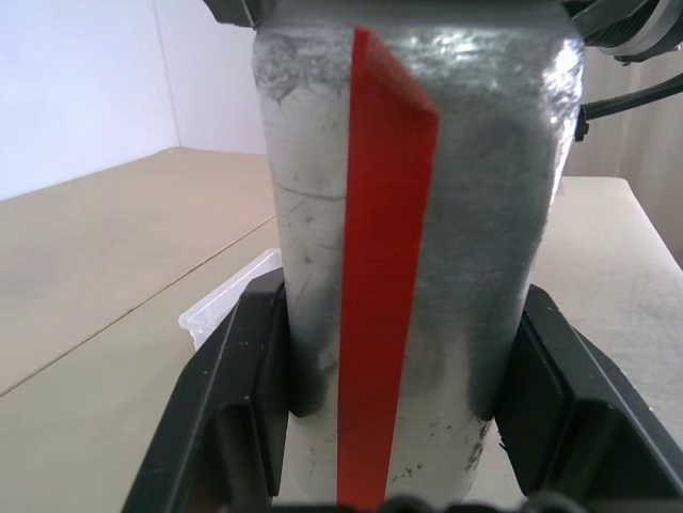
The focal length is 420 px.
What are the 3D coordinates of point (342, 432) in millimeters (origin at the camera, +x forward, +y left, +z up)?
(72, 1, -31)

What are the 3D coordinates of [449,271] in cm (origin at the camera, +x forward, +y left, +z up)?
(5.8, -1.4, -0.2)

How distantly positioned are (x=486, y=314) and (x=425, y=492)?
0.044 metres

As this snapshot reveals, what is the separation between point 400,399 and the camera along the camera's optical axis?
6.9cm

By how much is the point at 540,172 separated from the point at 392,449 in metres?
0.053

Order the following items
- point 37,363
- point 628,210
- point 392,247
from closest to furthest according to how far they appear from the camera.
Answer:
point 392,247, point 37,363, point 628,210

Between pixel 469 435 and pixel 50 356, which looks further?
pixel 50 356

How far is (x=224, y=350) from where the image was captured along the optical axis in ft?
0.212

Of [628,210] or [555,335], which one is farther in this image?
[628,210]

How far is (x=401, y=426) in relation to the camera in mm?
72

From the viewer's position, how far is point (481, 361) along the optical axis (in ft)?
0.221

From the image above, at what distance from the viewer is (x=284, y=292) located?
0.256ft

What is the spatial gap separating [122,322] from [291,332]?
0.299 m

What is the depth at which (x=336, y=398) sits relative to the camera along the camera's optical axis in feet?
0.234

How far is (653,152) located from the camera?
0.852m

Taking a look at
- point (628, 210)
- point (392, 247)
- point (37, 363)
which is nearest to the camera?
point (392, 247)

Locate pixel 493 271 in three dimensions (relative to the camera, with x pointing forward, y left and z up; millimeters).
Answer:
(59, -20, -3)

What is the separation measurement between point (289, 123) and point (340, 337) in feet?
0.104

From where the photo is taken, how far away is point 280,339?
0.071 metres

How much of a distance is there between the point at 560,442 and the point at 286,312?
4.8cm

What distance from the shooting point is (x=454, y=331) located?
62 millimetres

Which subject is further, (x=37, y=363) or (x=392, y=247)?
(x=37, y=363)

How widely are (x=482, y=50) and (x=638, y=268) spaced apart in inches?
15.58
